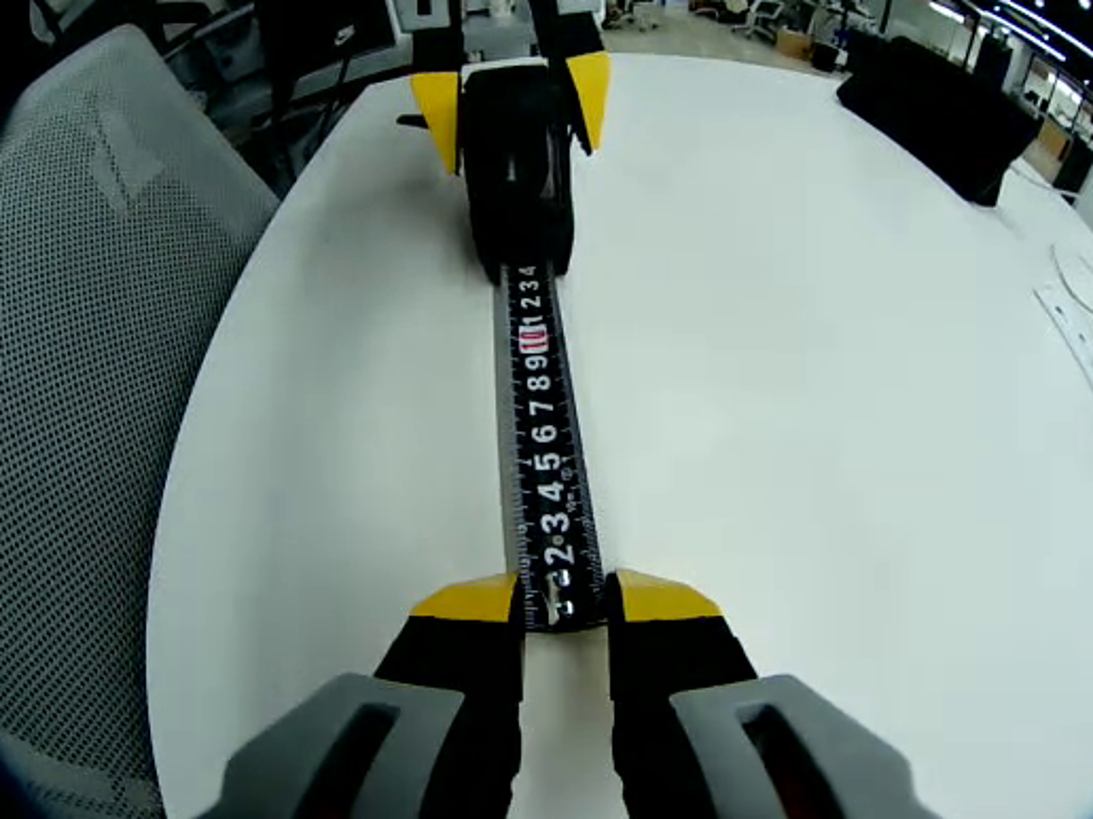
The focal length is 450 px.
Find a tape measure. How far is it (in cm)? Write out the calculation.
Position in the image: (547, 470)
Edges: (510, 452), (579, 443)
Size in the image = sqrt((579 - 510)**2 + (452 - 443)**2) = 70 px
Actual size ~ 2.2 cm
Depth = focal length * actual size / size in the image = 450 * 2.2 / 70 = 14.1 cm
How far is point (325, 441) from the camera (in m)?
0.15
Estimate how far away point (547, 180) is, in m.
0.17
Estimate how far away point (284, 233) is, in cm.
24.2
